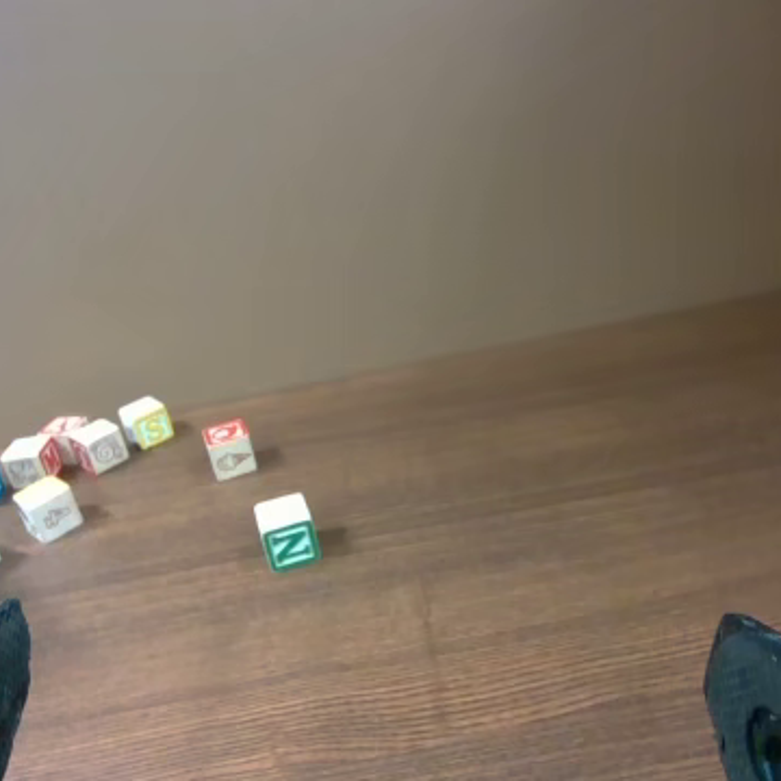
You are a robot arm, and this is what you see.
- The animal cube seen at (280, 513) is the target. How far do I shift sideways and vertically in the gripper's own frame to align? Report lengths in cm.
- 5.2 centimetres left, 16.4 centimetres down
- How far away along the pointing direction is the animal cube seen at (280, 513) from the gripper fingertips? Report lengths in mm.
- 270 millimetres
